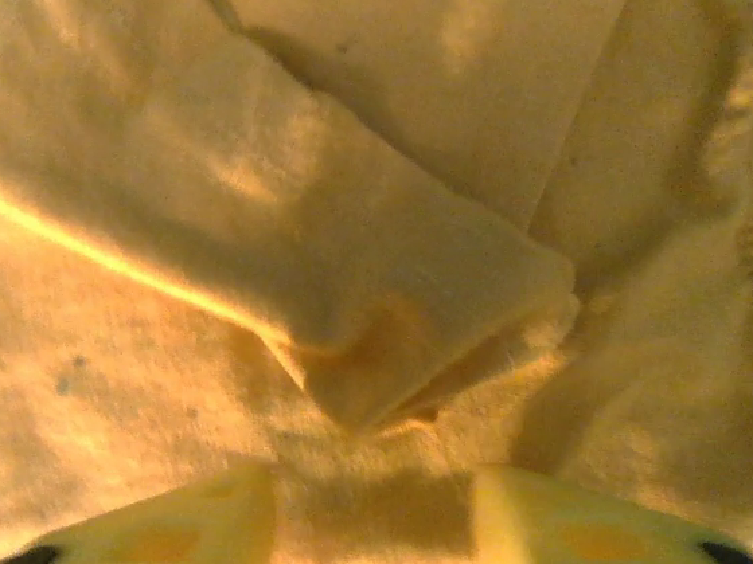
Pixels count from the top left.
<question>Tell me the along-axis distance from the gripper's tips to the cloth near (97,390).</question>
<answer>15mm in the pointing direction.</answer>
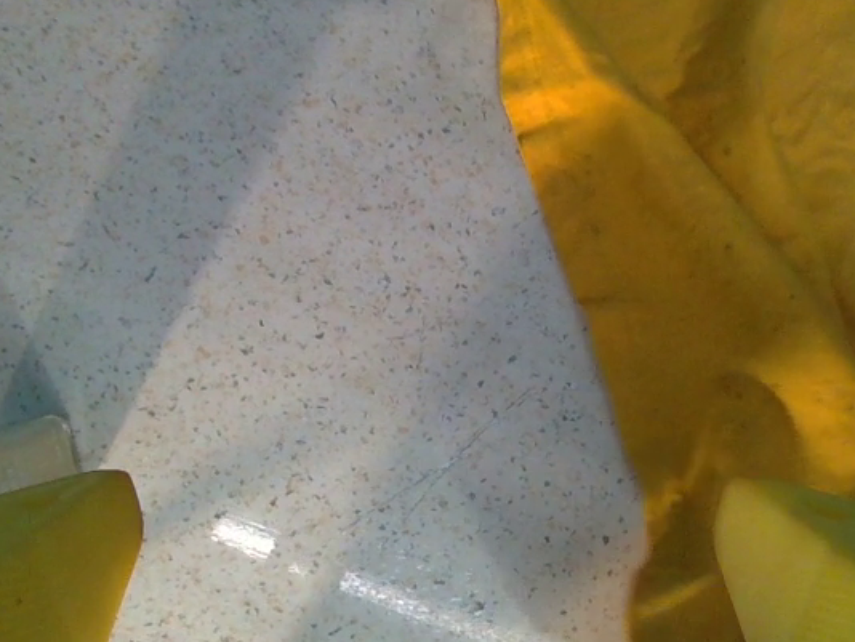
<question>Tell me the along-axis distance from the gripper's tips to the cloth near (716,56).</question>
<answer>244mm in the pointing direction.</answer>
